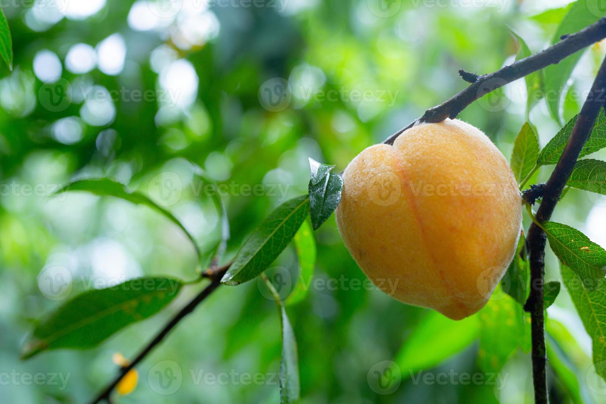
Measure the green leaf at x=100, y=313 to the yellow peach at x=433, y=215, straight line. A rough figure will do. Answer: 18cm
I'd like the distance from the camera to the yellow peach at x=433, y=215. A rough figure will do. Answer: 21cm
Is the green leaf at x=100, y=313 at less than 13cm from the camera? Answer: No
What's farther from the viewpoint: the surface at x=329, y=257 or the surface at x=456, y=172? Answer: The surface at x=329, y=257
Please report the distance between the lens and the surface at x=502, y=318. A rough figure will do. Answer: 28cm
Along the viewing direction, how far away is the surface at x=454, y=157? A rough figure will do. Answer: 21cm
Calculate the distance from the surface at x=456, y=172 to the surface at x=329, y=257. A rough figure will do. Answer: 25cm
